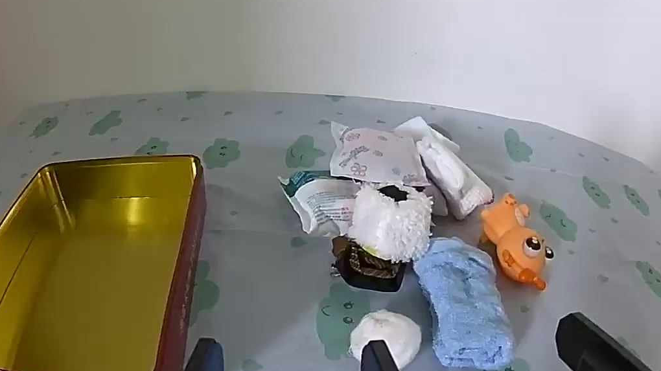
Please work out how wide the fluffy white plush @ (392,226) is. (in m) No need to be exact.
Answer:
0.06 m
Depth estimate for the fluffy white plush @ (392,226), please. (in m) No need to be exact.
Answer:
0.29 m
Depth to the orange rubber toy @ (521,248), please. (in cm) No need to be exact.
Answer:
29 cm
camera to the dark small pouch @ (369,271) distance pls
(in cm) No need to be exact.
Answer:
29 cm
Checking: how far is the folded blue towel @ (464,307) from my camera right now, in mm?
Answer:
267 mm
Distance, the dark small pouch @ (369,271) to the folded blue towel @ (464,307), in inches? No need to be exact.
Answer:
3 in
